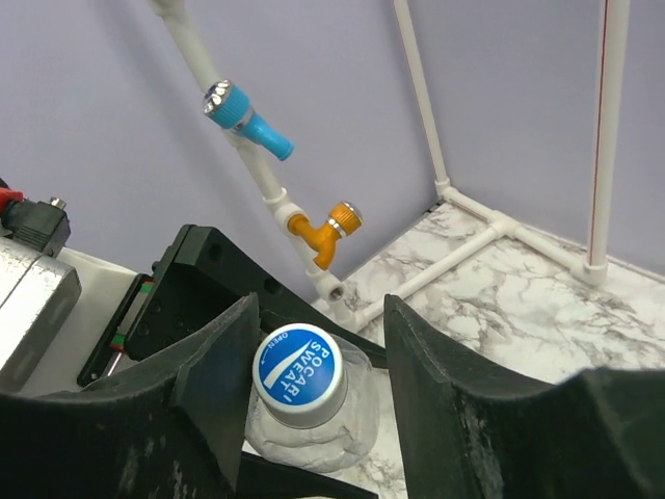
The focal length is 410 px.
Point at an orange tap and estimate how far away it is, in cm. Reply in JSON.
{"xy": [345, 218], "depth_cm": 48.4}
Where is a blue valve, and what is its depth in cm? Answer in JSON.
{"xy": [227, 106], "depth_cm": 35.3}
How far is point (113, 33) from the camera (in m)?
0.52
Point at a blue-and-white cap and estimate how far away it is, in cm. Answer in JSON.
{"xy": [298, 363], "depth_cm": 12.8}
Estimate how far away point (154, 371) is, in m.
0.08
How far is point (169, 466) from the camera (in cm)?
7.2
